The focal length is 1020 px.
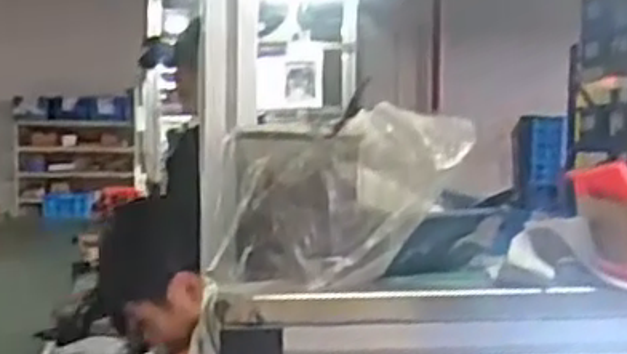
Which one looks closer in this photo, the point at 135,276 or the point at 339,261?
the point at 339,261

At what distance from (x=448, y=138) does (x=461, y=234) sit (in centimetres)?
9.4

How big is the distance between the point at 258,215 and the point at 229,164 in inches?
1.90

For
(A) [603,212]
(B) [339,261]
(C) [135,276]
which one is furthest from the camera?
(C) [135,276]

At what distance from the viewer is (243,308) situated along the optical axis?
0.597m

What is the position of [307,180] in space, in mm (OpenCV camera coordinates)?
(-3, 2, 625)

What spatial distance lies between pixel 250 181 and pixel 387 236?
0.304ft

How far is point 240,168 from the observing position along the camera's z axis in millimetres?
651

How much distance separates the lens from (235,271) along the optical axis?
65.6 cm

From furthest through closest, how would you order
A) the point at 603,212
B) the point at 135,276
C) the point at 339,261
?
the point at 135,276, the point at 603,212, the point at 339,261

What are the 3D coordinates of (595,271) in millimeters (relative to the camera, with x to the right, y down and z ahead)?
(181, 61, 653)

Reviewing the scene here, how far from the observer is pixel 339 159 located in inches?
24.90

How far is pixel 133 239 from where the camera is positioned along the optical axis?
146.1 cm

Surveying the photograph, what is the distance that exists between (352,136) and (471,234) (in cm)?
13.2

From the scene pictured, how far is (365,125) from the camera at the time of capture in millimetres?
636

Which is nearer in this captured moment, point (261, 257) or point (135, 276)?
point (261, 257)

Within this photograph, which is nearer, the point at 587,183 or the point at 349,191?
the point at 349,191

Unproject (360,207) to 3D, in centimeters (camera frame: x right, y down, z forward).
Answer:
(2.9, 1.9, 63.2)

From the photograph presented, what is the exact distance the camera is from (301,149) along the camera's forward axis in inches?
24.56

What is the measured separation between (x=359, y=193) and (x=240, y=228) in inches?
3.14

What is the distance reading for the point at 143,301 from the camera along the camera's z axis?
4.807 feet

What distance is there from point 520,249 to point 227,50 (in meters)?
0.255

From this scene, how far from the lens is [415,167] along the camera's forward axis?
24.47 inches
